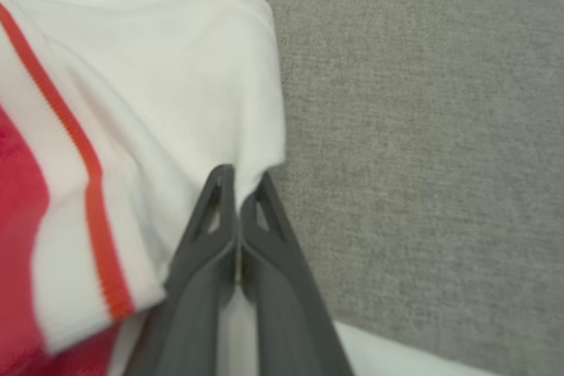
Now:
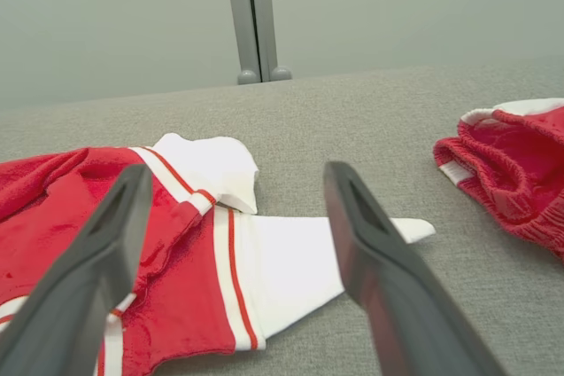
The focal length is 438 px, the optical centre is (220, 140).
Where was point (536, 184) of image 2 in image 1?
out of view
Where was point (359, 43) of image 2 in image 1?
out of view
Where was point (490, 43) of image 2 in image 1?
out of view
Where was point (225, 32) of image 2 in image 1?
out of view
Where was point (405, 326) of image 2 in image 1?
on the gripper
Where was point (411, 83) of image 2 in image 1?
out of view
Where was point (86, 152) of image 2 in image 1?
out of view
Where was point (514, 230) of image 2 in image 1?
out of view
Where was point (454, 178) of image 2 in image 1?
out of view
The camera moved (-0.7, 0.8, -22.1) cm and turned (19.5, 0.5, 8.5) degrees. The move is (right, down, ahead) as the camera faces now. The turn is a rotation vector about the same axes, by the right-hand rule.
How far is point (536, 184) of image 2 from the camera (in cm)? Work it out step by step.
In image 1: out of view, so can't triangulate
Estimated depth ~ 25.5 cm
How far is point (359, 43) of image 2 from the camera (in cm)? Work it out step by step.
In image 1: out of view, so can't triangulate
Estimated depth ~ 80.6 cm
